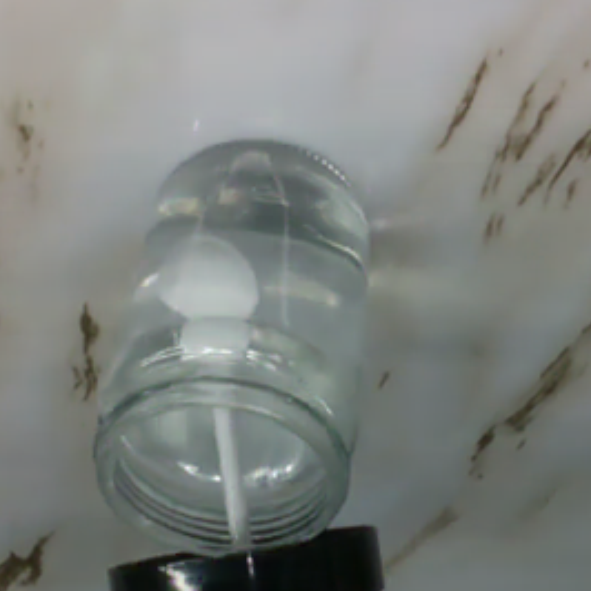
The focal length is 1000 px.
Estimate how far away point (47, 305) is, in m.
0.33
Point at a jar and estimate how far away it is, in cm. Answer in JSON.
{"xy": [227, 398], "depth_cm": 21.3}
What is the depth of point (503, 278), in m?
0.31
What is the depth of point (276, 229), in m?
0.26
